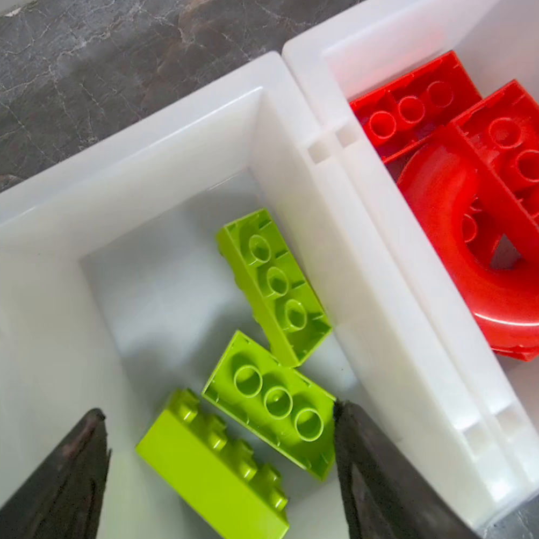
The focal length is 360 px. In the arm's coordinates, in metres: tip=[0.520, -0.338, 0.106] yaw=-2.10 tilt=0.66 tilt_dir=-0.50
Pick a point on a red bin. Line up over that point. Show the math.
Red bin: at (434, 14)
Where the gripper would land: (224, 377)
Offset right in the picture: about 0.079 m
Offset up in the picture: about 0.127 m
Picture right, in the arm's axes = (cos(yaw), sin(yaw)) = (cos(-2.10), sin(-2.10)) = (-0.505, -0.863)
Picture up, in the arm's axes = (-sin(yaw), cos(yaw)) = (0.863, -0.505)
Move = offset right * picture right + offset up * picture up = 0.079 * (-0.505, -0.863) + 0.127 * (0.863, -0.505) = (0.070, -0.132) m
Target = tip + move = (0.520, -0.338) + (0.070, -0.132) = (0.590, -0.470) m
Length of the move = sqrt(0.070^2 + (-0.132)^2) = 0.149 m
Already lined up (within 0.02 m)? 0.149 >= 0.02, so no
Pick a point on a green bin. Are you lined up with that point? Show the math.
Green bin: at (99, 170)
Where the gripper would land: (224, 377)
Offset right in the picture: about -0.037 m
Offset up in the picture: about 0.069 m
Picture right, in the arm's axes = (cos(yaw), sin(yaw)) = (cos(-2.10), sin(-2.10)) = (-0.505, -0.863)
Picture up, in the arm's axes = (-sin(yaw), cos(yaw)) = (0.863, -0.505)
Move = offset right * picture right + offset up * picture up = -0.037 * (-0.505, -0.863) + 0.069 * (0.863, -0.505) = (0.078, -0.003) m
Target = tip + move = (0.520, -0.338) + (0.078, -0.003) = (0.598, -0.341) m
Length of the move = sqrt(0.078^2 + (-0.003)^2) = 0.078 m
Lined up (within 0.02 m)? 0.078 >= 0.02, so no
